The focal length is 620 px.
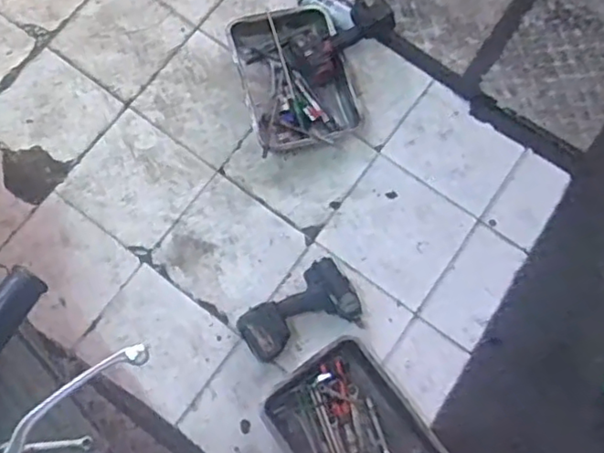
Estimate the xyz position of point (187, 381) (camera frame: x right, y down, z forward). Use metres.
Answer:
(-0.272, 0.366, 1.437)

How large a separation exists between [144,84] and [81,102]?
0.177 m

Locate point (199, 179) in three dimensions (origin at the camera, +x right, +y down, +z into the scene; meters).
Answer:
(-0.268, -0.122, 1.573)

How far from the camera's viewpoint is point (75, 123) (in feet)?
5.124

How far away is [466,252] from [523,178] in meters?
0.255

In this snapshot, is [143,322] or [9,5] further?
[9,5]

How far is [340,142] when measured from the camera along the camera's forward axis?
164.6 centimetres

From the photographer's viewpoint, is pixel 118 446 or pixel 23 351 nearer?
pixel 23 351

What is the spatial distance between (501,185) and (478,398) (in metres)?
0.540

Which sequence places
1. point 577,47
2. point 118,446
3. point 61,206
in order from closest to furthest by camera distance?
point 118,446, point 61,206, point 577,47

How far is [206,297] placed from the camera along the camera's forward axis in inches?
59.03

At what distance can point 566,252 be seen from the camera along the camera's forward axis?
1696 mm

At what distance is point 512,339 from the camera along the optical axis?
63.83 inches

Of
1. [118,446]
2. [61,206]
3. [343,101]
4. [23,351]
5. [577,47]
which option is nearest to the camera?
[23,351]

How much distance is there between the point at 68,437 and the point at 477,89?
137.4 cm

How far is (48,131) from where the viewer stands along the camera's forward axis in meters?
1.548

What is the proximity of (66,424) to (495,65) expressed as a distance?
1.448 metres

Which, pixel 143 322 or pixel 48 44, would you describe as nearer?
pixel 143 322

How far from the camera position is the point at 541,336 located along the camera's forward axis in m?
1.636

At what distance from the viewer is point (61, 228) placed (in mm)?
1485

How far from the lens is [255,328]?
4.602 ft

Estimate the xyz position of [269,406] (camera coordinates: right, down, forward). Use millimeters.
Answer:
(-81, 413, 1427)

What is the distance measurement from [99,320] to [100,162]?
1.333 feet
